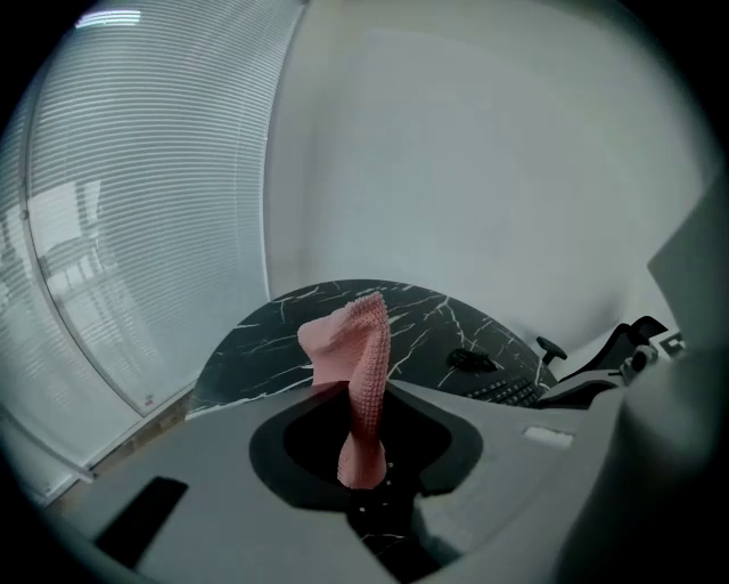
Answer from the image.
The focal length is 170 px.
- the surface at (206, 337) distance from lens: 74.8 cm
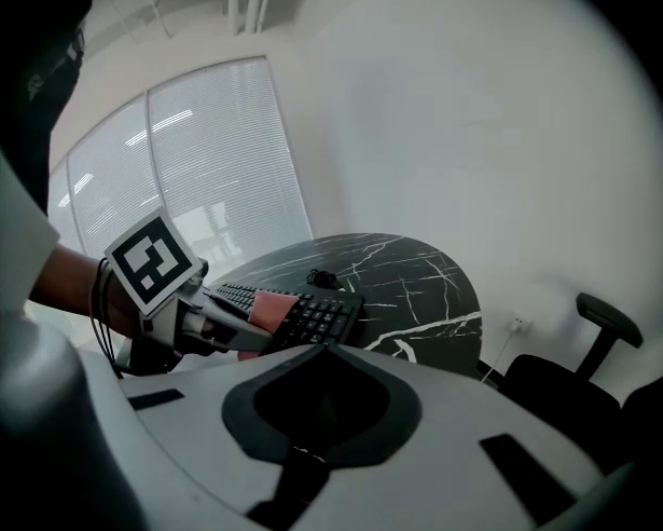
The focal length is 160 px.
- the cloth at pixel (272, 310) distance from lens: 19.9 cm
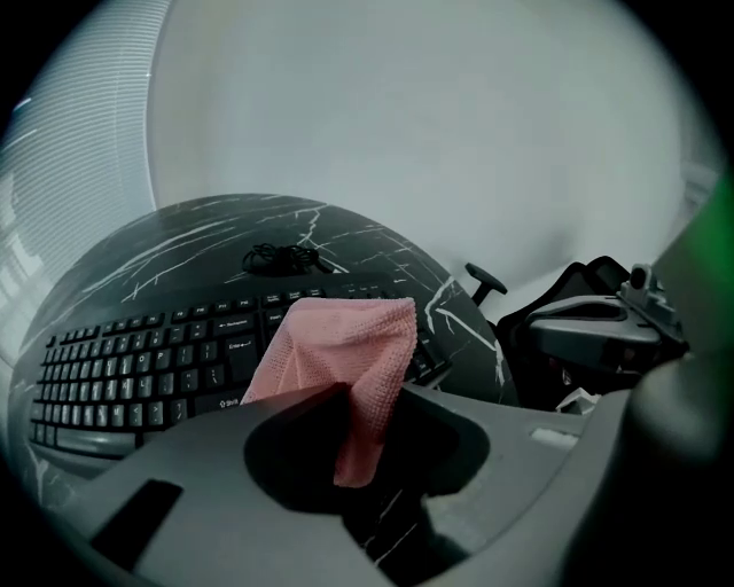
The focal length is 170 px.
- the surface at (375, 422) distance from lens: 8.1 cm
